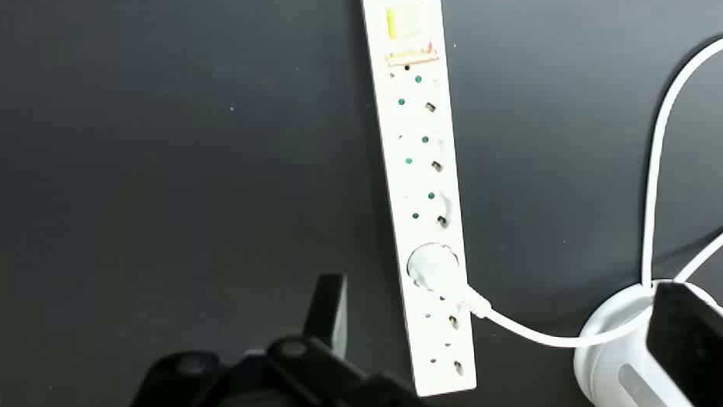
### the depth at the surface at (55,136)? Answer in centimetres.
42.4cm.

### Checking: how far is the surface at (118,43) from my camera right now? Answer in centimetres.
40.6cm.

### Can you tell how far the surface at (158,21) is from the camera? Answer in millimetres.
403mm.

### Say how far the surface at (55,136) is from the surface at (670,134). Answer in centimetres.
46.1cm.

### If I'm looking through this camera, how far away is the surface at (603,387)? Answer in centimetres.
43.2cm.

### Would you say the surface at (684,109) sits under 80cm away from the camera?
Yes.

